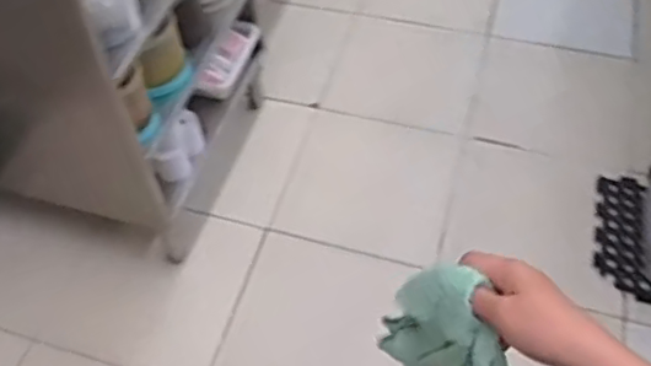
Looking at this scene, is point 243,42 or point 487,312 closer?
point 487,312

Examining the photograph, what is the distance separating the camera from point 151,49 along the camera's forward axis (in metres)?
1.303

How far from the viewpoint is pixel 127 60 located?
121.8 cm

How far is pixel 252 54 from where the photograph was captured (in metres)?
1.692

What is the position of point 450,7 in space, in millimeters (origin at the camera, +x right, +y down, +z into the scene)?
(431, -611, 2407)

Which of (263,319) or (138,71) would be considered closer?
(138,71)

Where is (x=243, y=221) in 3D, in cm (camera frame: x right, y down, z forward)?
(-19.8, 8.9, 169.4)

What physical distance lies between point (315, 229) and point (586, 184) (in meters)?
0.656

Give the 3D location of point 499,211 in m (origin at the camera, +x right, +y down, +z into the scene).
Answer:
(0.395, 0.062, 1.638)

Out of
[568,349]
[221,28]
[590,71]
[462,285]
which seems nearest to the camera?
[568,349]

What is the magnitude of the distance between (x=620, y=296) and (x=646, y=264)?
0.102 meters

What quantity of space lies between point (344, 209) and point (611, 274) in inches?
24.07

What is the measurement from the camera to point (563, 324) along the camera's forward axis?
47.7 centimetres

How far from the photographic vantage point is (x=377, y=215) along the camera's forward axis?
1664mm

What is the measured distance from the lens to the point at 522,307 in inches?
19.29

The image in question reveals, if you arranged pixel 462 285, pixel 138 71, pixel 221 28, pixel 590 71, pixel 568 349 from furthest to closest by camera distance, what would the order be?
pixel 590 71, pixel 221 28, pixel 138 71, pixel 462 285, pixel 568 349

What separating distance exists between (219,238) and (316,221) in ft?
0.766

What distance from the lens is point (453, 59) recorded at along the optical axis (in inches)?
71.29

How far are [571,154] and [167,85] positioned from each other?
98.8 centimetres

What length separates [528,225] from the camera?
1642mm

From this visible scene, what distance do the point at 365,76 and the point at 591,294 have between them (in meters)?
0.765

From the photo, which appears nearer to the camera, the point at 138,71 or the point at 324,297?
the point at 138,71

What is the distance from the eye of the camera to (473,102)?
1.806 m
